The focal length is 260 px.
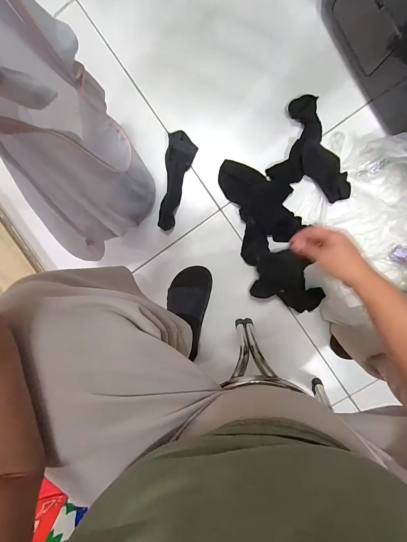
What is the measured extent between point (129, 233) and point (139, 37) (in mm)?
462

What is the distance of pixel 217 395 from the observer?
34.6 cm

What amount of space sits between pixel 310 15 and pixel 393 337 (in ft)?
2.25

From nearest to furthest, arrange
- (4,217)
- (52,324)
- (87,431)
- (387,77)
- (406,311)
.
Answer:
(52,324) < (87,431) < (406,311) < (387,77) < (4,217)

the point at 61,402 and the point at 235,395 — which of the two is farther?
the point at 235,395

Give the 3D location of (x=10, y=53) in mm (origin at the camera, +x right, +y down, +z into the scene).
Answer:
(-271, -305, 366)

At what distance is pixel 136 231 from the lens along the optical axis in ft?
2.17

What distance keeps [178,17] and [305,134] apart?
0.40 meters

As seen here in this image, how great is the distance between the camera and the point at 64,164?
1.094 feet

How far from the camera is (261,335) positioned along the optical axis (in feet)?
2.22

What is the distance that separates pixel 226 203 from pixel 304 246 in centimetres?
25.2

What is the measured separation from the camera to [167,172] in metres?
0.62

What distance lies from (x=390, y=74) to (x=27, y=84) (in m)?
0.74

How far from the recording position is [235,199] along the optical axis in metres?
0.63

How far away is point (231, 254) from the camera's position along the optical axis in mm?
648

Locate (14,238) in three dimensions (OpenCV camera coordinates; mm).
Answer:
(-477, -83, 661)

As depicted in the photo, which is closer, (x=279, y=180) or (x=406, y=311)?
(x=406, y=311)

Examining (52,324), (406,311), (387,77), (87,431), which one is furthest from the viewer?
(387,77)

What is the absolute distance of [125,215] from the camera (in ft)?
1.79

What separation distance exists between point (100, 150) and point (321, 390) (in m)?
0.71

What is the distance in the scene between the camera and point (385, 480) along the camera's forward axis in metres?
0.20

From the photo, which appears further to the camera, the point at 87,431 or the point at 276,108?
the point at 276,108

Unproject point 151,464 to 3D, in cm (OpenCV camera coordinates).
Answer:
(-4.5, 16.8, 22.6)
